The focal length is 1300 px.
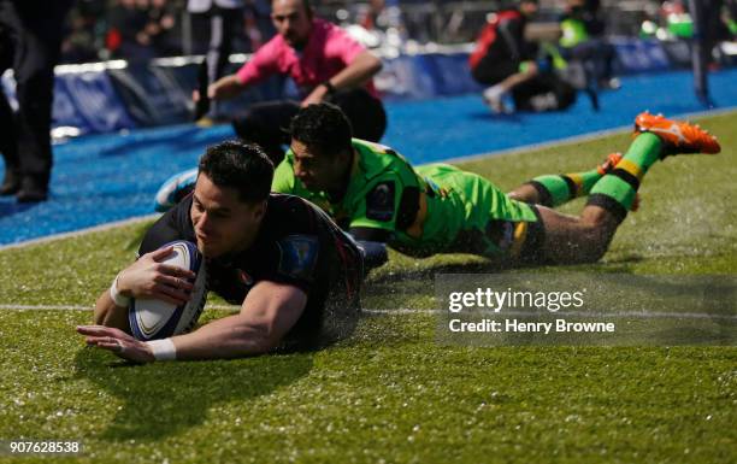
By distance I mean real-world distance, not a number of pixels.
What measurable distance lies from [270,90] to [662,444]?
1329 centimetres

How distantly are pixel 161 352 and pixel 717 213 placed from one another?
501cm

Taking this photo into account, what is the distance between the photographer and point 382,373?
16.2 ft

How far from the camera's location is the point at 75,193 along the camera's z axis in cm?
1111

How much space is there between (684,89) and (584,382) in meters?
17.4

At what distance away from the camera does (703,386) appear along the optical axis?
4.70 meters

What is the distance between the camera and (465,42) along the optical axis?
27906 millimetres

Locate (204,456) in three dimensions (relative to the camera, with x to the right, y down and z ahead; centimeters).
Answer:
(-50, 68, 396)

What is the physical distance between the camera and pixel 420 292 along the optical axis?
6547 mm

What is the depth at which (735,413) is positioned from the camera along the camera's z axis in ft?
14.3

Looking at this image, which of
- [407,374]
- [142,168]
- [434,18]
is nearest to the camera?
[407,374]

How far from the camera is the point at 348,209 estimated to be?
6.32 m

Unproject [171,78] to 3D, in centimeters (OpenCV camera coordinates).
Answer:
(-243, -188, 1605)

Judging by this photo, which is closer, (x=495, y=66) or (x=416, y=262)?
(x=416, y=262)

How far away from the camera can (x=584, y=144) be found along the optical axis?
1343 centimetres

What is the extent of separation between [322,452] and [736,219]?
5207 mm

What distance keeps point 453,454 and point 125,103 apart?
12.2 meters

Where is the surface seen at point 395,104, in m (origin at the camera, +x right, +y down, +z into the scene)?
(0.40, -1.91, 19.45)

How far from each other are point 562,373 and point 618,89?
58.1ft

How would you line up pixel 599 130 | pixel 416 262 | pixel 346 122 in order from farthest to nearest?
pixel 599 130, pixel 416 262, pixel 346 122

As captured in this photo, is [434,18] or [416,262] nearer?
[416,262]

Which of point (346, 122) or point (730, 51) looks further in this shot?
point (730, 51)

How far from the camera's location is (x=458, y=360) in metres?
5.11
